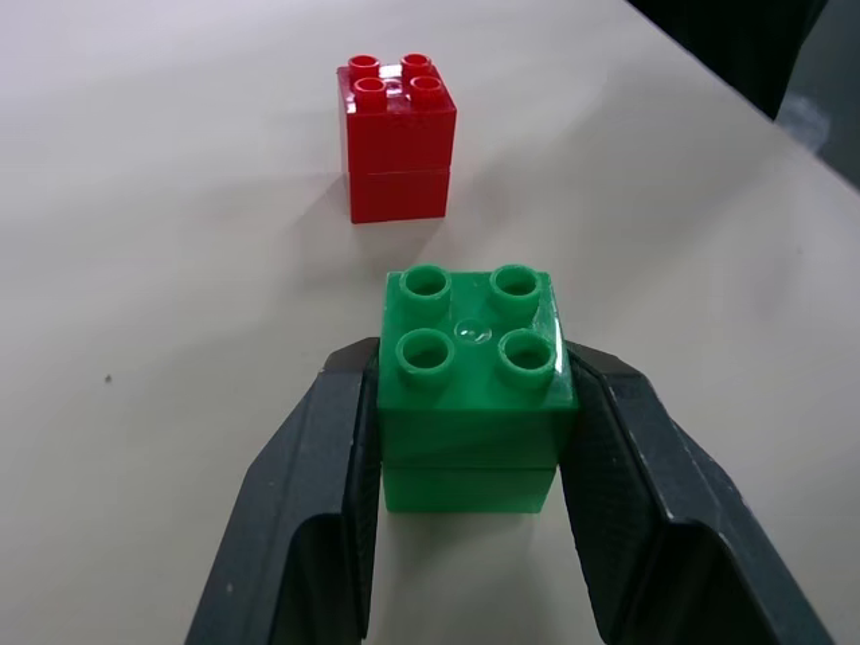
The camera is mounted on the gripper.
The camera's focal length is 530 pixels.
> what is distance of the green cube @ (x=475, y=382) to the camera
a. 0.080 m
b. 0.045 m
a
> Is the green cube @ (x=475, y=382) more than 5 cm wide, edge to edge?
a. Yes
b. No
b
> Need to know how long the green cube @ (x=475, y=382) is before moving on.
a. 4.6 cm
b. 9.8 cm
a
